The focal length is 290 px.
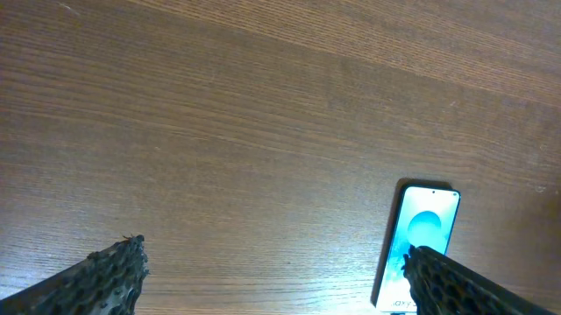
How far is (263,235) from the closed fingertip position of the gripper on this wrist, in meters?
0.206

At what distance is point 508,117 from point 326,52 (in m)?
0.241

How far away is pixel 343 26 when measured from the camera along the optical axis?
0.275 metres

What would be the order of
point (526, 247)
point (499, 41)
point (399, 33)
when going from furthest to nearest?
point (526, 247) > point (499, 41) > point (399, 33)

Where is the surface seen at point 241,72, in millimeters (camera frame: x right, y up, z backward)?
(-36, 80, -263)

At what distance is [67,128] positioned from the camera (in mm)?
241

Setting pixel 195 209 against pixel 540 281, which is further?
pixel 540 281

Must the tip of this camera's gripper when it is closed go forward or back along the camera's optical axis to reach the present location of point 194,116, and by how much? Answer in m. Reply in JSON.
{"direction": "forward", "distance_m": 0.166}

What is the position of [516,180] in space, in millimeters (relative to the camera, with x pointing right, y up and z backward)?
(297, -28, -354)

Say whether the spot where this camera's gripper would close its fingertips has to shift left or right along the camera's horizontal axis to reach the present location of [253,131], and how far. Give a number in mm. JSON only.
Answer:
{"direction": "left", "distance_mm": 25}

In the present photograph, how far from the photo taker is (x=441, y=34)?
0.978ft

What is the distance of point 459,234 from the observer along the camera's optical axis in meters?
0.350

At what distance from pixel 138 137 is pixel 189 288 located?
0.522 ft

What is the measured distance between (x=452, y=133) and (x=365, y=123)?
0.110 metres

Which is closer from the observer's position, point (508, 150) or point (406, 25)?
point (406, 25)

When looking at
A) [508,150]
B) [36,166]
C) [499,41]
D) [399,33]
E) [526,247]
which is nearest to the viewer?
[36,166]

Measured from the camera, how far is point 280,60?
0.268m

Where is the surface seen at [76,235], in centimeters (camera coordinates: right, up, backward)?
(-18.6, -7.1, -25.7)

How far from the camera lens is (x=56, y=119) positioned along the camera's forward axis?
23.8 cm

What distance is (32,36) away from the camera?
0.225 metres

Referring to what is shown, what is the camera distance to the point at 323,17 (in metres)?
0.270

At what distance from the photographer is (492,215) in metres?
0.356

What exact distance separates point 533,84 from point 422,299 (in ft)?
1.231

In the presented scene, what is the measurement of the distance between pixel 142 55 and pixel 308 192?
201 mm

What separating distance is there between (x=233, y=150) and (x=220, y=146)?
0.042ft

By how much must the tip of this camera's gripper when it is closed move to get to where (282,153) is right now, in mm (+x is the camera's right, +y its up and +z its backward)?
(3, 38, -189)

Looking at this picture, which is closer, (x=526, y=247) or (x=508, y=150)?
(x=508, y=150)
